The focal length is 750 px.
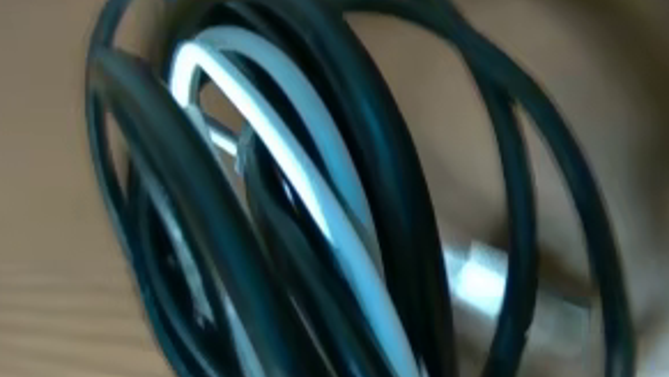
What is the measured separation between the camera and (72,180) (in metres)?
0.221

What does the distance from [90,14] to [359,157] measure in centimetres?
13.6

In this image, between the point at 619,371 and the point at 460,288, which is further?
the point at 460,288

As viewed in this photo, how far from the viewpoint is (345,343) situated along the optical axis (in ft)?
0.257

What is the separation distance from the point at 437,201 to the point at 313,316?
78 millimetres

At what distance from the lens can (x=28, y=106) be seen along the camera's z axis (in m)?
0.228

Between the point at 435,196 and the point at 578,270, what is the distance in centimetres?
3.3

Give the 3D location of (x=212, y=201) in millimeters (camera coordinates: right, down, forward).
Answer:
(-13, 1, 83)

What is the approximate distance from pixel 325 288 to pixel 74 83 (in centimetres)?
15.5

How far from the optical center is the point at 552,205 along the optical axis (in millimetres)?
138

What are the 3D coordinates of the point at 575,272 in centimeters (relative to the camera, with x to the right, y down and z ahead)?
(4.6, 1.6, 13.7)

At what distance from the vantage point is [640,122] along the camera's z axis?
4.95 inches

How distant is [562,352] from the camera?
0.140 m

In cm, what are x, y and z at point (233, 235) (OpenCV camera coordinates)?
(-1.1, 0.5, 8.1)

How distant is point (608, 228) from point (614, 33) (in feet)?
0.110

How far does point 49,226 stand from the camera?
9.12 inches

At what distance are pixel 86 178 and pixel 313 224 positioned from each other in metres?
0.147

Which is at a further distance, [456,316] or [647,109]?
[456,316]

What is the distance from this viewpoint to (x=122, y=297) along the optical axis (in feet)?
0.708

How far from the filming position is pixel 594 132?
130 mm
